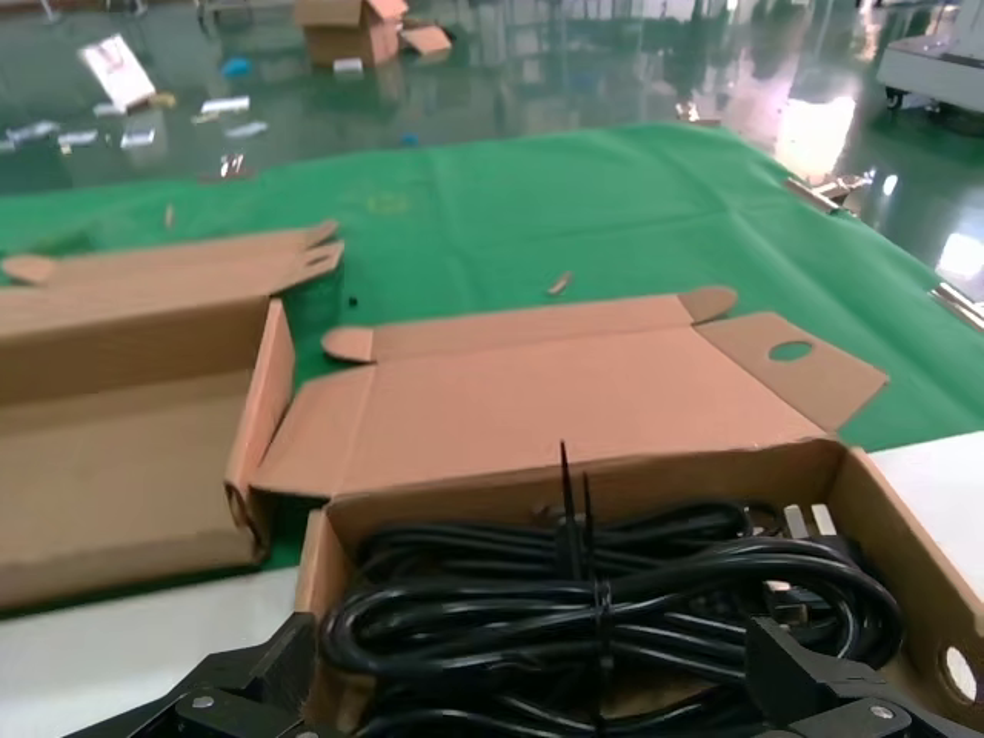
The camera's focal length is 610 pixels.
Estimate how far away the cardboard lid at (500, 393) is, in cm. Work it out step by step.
Physical size: about 32.1 cm
Endpoints: (283, 422), (838, 350)
Apparent size = sqrt((838 - 283)^2 + (422 - 350)^2) = 560 px
Distance from the camera = focal length * physical size / apparent size = 610 * 32.1 / 560 = 35.0 cm
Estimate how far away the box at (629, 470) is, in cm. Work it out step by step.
Physical size: about 31.9 cm
Endpoints: (288, 413), (913, 518)
Apparent size = sqrt((913 - 288)^2 + (518 - 413)^2) = 634 px
Distance from the camera = focal length * physical size / apparent size = 610 * 31.9 / 634 = 30.7 cm
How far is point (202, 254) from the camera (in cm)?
57.8
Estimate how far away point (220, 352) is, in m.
0.427
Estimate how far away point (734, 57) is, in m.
3.976
